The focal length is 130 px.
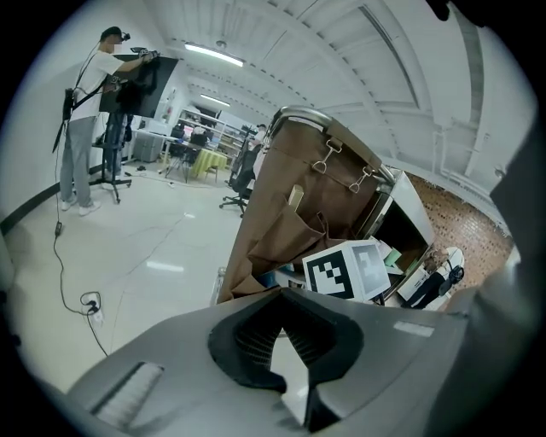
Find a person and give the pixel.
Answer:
(86,102)

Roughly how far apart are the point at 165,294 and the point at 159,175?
94.17 inches

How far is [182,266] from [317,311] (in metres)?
1.090

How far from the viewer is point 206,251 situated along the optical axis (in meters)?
1.068

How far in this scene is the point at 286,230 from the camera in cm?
24.9

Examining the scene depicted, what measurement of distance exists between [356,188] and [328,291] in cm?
22.6

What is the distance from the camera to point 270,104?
3.232m

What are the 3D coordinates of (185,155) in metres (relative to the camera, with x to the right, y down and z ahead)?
(-2.127, -1.525, 2.536)

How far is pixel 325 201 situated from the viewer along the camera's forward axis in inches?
10.39

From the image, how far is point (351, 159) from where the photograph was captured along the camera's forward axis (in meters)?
0.220

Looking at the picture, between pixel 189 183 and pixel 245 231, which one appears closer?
pixel 245 231

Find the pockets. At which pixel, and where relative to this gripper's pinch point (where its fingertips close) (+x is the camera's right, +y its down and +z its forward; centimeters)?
(293, 235), offset (3.0, -2.0, 14.1)

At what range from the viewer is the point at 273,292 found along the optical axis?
9.9 cm

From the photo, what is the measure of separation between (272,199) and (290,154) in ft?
0.300

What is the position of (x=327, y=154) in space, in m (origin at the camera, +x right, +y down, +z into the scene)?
(0.095, -0.118, 0.207)

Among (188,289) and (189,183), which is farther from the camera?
(189,183)

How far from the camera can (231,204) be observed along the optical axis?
6.904ft

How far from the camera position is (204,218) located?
58.64 inches

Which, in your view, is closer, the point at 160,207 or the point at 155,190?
the point at 160,207
